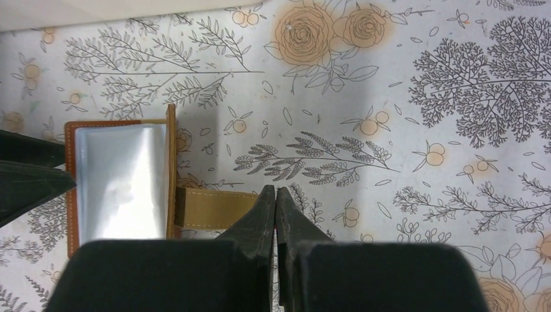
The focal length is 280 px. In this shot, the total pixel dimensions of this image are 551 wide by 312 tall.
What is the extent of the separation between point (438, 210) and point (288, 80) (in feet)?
0.44

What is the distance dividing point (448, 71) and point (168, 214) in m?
0.21

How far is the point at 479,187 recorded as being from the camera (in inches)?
7.15

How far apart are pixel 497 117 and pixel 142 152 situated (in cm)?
23.8

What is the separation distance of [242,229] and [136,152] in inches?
5.58

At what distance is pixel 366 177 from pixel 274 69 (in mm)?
98

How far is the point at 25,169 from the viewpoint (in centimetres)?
16.1

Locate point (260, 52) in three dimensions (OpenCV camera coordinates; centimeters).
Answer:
(-1.2, -7.4, 19.6)

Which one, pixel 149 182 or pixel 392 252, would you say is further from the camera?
pixel 149 182

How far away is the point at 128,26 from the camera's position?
20.7cm

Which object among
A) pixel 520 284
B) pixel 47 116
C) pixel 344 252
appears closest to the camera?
pixel 344 252

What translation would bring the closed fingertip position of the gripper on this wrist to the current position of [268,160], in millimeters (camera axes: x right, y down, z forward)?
(-6, -17, 48)

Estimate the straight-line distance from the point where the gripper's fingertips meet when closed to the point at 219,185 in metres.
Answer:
0.07

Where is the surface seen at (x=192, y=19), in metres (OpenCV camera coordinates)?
(-0.062, -0.101, 0.202)

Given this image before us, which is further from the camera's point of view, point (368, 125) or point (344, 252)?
point (368, 125)

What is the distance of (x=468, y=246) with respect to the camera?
7.21 inches

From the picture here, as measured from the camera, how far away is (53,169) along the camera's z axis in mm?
173

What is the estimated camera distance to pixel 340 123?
7.53 inches

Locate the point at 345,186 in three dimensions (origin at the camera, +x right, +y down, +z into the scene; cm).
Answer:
(4.6, 1.9, 19.2)

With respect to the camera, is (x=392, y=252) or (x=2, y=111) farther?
(x=2, y=111)

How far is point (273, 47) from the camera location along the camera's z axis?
0.641 ft

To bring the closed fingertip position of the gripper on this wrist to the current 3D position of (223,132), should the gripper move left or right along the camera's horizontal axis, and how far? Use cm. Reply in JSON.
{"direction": "left", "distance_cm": 3.8}

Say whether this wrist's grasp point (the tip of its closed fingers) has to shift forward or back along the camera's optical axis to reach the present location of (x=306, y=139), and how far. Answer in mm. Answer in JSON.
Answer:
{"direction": "forward", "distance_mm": 45}

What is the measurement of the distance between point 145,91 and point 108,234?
0.359 feet

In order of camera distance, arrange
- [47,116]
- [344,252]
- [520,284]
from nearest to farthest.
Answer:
[344,252]
[520,284]
[47,116]

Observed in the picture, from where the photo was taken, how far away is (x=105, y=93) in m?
0.21

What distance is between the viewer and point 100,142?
0.648ft
